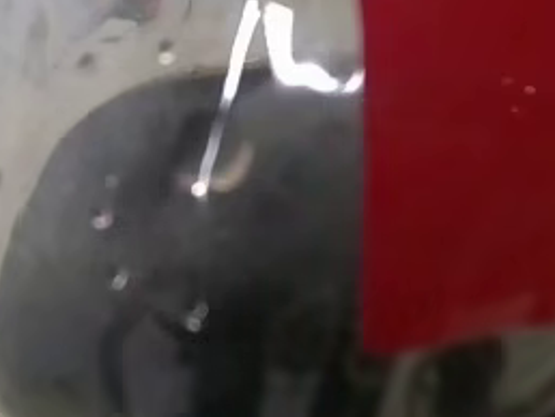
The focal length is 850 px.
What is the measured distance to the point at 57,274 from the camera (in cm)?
14.1

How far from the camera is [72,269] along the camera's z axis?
0.458 feet

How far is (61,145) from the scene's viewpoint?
160mm

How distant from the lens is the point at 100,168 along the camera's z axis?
15.2 centimetres

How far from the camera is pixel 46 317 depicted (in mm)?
136
